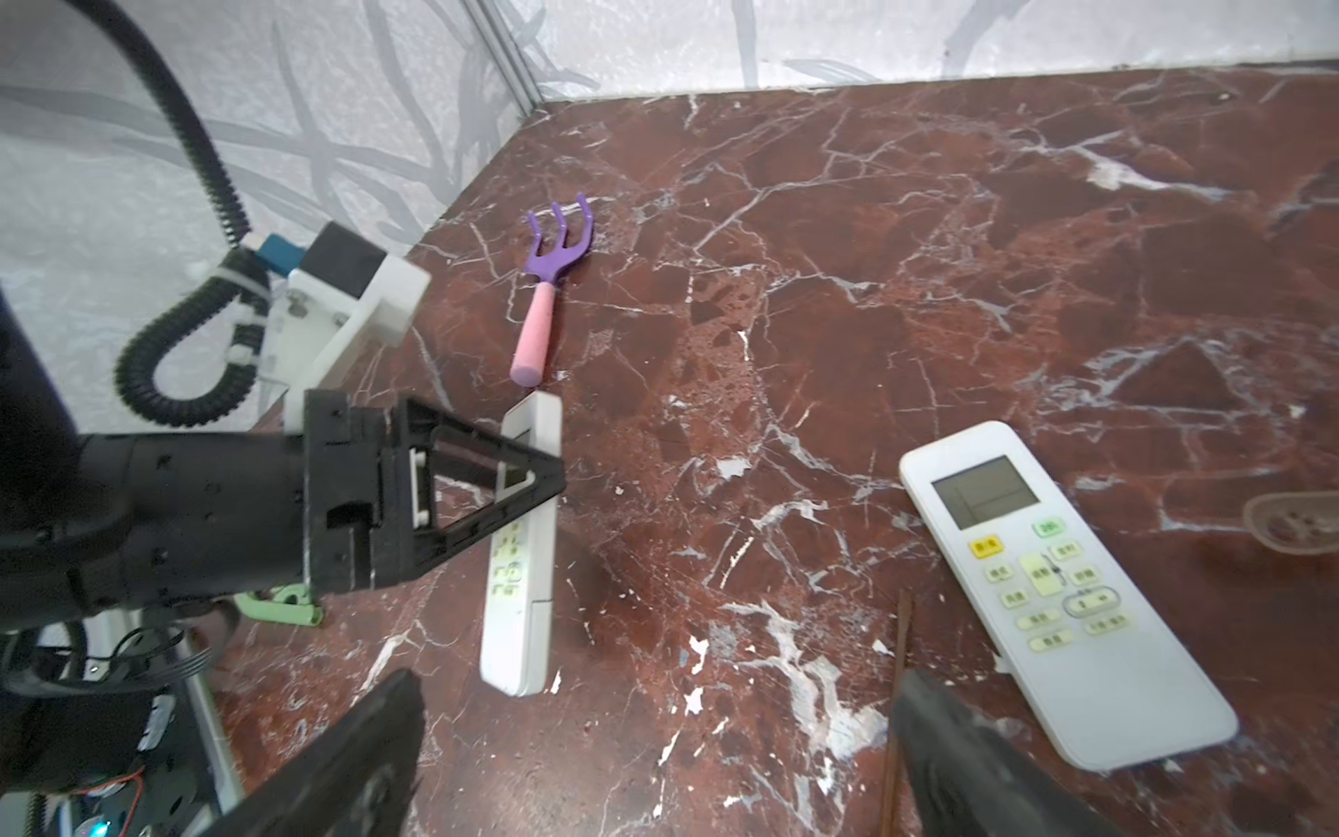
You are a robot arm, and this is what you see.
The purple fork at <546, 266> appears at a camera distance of 46.8 centimetres.
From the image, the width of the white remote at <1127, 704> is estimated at 6.0 centimetres.
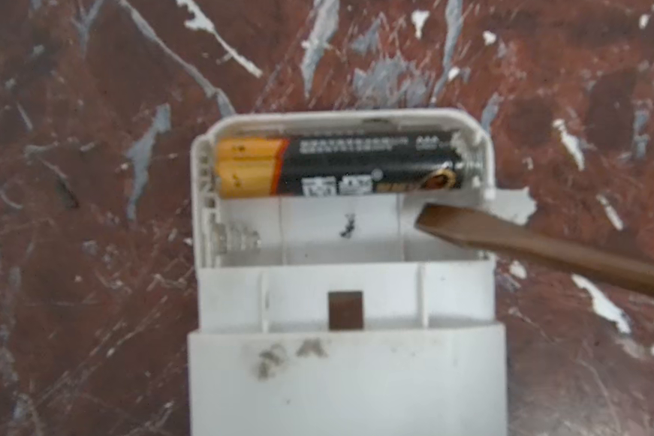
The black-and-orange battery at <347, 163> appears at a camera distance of 8.5 centimetres.
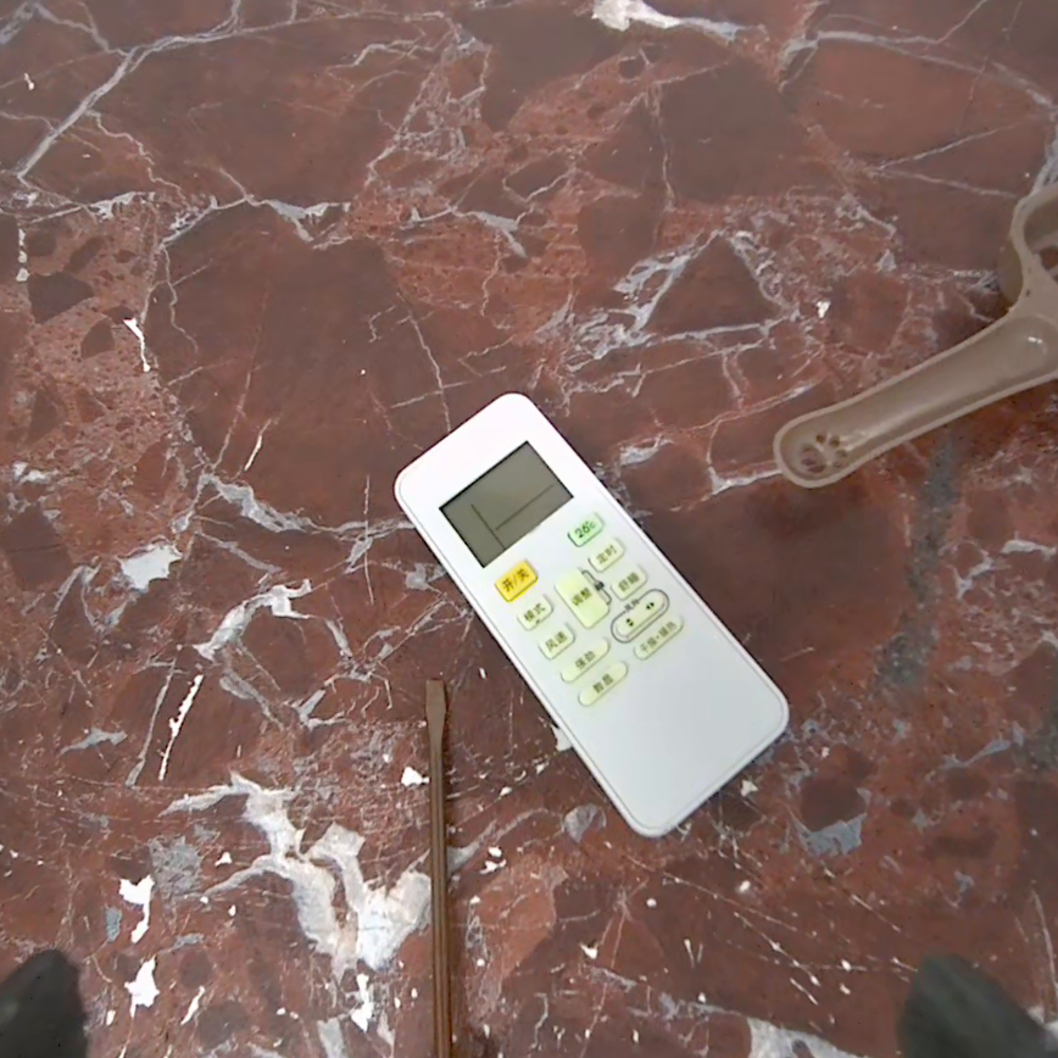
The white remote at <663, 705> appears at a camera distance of 23.3 centimetres.
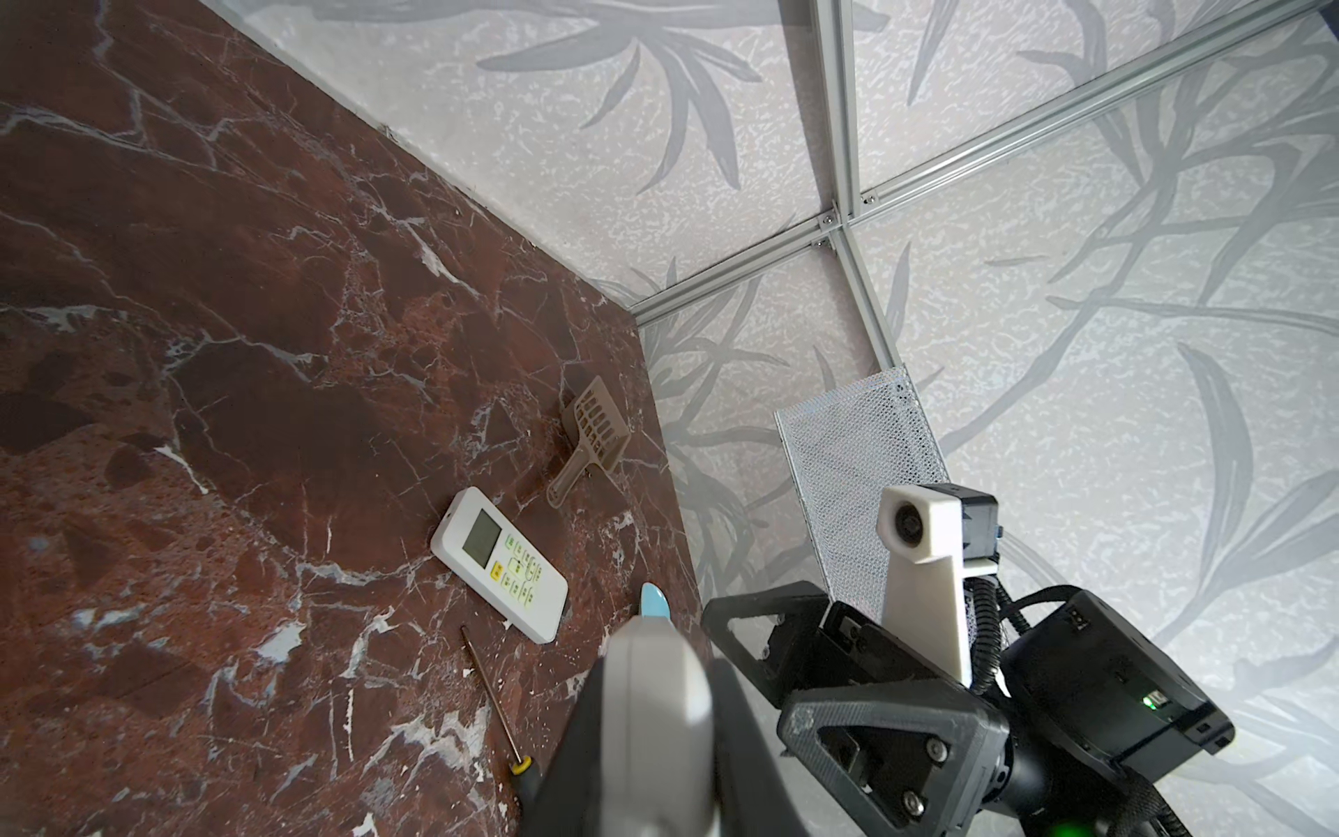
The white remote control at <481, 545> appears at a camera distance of 34.9 centimetres.
